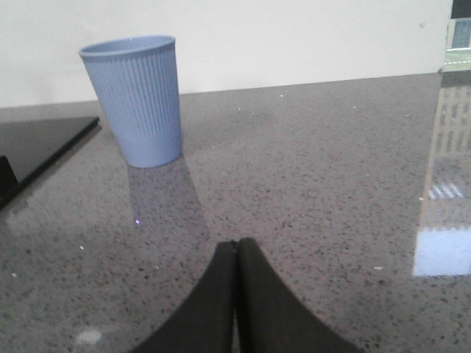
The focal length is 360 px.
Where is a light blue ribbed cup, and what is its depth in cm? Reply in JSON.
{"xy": [136, 99], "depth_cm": 29.7}
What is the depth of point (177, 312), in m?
0.075
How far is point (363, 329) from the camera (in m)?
0.167
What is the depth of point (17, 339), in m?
0.182
